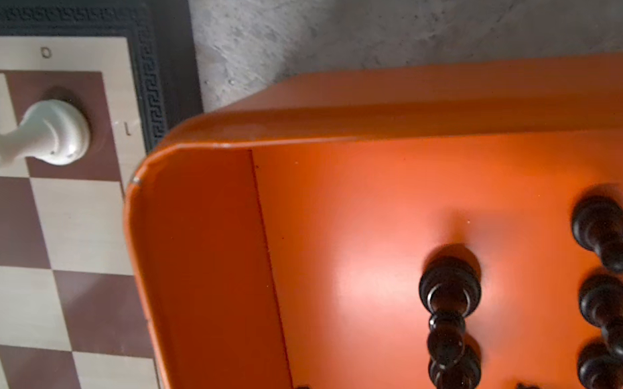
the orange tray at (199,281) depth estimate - 0.12 m.
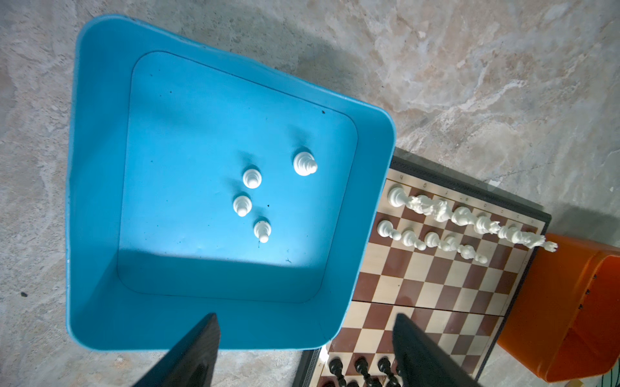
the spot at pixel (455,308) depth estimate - 0.28 m.
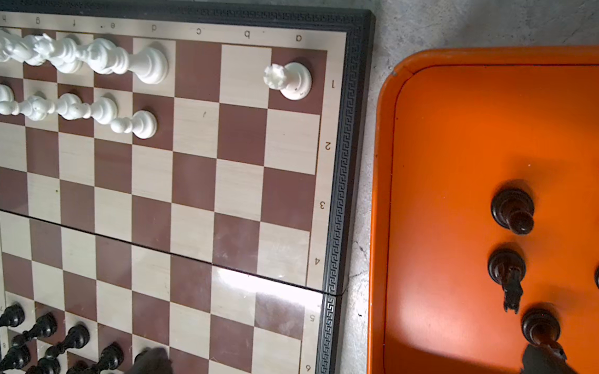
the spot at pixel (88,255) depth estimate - 0.27 m.
